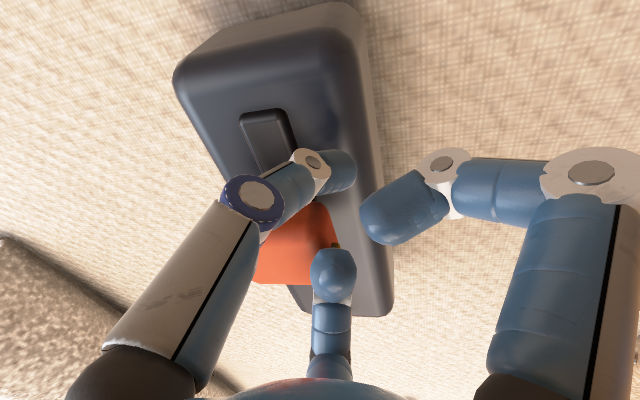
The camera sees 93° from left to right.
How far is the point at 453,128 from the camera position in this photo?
0.204 metres

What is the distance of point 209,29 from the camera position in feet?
0.602

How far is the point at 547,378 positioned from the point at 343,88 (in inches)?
4.42

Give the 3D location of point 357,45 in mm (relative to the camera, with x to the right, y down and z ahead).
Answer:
(16, -66, 130)

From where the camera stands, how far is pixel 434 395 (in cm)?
62.1

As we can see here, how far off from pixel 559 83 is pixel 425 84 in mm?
74

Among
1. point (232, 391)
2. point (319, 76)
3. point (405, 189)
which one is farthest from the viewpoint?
point (232, 391)

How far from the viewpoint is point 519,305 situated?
0.176ft

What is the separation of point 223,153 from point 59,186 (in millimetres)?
277

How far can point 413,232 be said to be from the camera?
0.092 metres

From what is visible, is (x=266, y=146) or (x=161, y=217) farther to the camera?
(x=161, y=217)

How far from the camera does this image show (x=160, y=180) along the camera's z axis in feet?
0.944

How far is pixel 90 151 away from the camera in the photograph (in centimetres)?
27.5

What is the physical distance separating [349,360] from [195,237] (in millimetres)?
94

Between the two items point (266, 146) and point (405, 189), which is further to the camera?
point (266, 146)

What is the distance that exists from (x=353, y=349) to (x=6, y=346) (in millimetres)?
480

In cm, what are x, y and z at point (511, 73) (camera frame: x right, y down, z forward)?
(11.0, -7.3, 17.4)

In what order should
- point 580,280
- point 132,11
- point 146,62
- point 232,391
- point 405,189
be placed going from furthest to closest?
point 232,391 → point 146,62 → point 132,11 → point 405,189 → point 580,280

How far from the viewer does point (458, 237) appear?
27.8 cm

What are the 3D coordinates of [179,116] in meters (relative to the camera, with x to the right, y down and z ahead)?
(-0.108, -0.064, 0.232)

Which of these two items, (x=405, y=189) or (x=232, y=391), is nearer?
(x=405, y=189)

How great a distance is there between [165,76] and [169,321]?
0.207m

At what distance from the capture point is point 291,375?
68.4 cm
